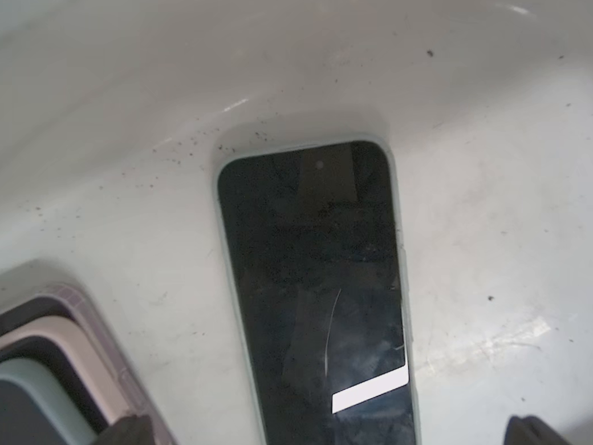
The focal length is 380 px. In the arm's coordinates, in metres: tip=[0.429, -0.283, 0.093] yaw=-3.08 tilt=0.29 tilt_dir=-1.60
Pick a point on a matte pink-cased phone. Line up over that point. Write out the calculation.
Matte pink-cased phone: pixel (55, 328)
Going straight down, the gripper lands at: (312, 300)
Offset right in the image ≈ -0.102 m
Offset up in the image ≈ -0.003 m
Image right, in the arm's axes = (cos(yaw), sin(yaw)) = (cos(-3.08), sin(-3.08)) = (-0.998, -0.062)
Image up, in the arm's axes = (-sin(yaw), cos(yaw)) = (0.062, -0.998)
Move = offset right × image right + offset up × image up = -0.102 × (-0.998, -0.062) + (-0.003) × (0.062, -0.998) = (0.102, 0.009) m
Target = tip + move = (0.429, -0.283) + (0.102, 0.009) = (0.531, -0.274) m
Distance to move = √(0.102² + 0.009²) = 0.102 m
Lined up before the move (within 0.02 m)? 0.102 ≥ 0.02, so no
